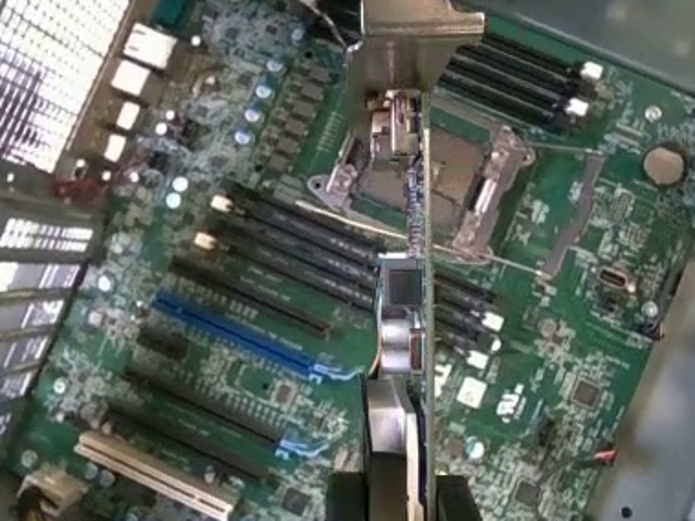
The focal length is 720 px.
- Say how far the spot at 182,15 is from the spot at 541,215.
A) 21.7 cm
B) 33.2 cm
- A
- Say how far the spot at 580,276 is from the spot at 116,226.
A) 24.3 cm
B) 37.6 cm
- A
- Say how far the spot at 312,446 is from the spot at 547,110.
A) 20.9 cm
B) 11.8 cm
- A
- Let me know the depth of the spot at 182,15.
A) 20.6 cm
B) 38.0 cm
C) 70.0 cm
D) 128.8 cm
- B
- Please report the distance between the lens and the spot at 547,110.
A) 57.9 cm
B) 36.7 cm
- B
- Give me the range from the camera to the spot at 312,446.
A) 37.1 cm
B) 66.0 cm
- A
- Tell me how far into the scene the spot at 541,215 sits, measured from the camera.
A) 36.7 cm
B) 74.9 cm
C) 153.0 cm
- A
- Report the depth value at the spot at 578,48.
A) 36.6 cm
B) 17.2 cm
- A
